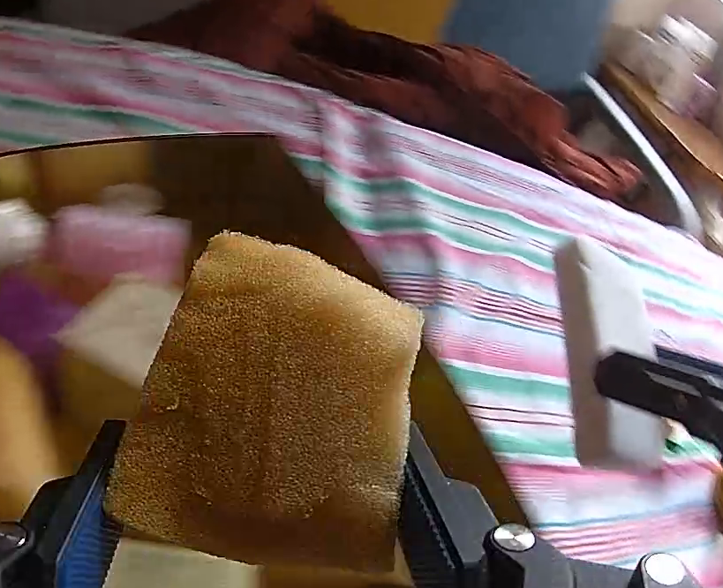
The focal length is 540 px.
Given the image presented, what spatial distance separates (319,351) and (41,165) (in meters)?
0.238

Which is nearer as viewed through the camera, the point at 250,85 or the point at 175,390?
the point at 175,390

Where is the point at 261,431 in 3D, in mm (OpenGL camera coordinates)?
(-18, -25, -97)

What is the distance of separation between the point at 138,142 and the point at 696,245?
75.1 cm

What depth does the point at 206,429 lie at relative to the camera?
0.095 m

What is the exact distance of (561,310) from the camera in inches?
9.37

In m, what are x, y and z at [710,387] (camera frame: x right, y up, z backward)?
(0.133, -0.034, -0.171)

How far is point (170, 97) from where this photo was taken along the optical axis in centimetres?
40.9

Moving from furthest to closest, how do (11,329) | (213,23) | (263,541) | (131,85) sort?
(213,23) → (131,85) → (11,329) → (263,541)

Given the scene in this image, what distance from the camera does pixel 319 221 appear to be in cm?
31.0

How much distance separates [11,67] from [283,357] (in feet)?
1.437

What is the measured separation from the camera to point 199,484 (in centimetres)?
9.0

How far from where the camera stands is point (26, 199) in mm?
262

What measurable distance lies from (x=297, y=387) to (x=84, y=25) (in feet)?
3.378

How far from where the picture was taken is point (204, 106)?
16.42 inches

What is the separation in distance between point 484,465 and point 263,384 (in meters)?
0.163

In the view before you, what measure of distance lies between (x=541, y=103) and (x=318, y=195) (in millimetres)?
509

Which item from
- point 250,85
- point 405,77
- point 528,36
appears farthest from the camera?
point 528,36

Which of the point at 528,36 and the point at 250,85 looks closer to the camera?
the point at 250,85

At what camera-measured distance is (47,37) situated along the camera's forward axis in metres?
0.415

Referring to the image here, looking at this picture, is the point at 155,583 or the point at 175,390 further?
the point at 155,583

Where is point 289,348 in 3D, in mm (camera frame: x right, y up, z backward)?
(-14, -11, -105)

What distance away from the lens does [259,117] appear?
432 mm
